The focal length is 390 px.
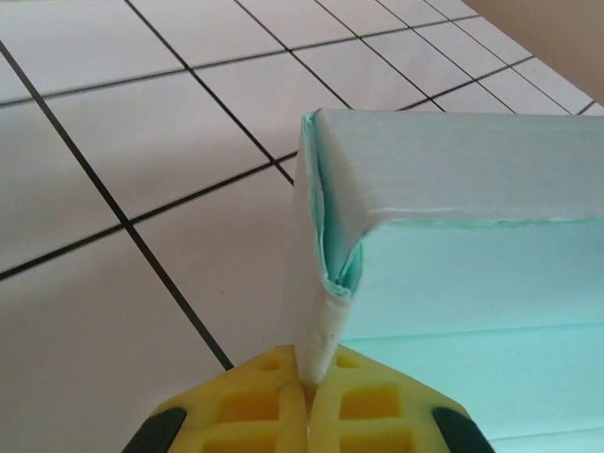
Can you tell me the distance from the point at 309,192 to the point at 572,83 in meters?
0.665

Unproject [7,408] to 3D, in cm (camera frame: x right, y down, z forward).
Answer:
(-10.5, 6.5, 13.5)

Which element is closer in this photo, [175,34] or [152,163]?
[152,163]

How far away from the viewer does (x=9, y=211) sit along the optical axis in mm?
175

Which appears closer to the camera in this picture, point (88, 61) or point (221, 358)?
point (221, 358)

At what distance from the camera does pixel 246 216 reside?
0.218 m

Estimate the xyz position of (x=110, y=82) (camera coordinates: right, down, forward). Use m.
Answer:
(-0.123, -0.092, 0.244)

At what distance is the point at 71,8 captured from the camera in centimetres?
27.3

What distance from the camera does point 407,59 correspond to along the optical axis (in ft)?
1.318

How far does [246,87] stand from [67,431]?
236mm

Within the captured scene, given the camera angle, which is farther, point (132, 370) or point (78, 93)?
point (78, 93)

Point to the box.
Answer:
(467,283)

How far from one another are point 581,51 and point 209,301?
2.111 feet

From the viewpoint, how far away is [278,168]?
0.248 metres

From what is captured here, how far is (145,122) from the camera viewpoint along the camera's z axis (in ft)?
0.768

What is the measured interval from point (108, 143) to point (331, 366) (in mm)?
194

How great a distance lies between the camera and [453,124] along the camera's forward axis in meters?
0.079

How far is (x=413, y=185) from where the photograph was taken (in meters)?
0.061
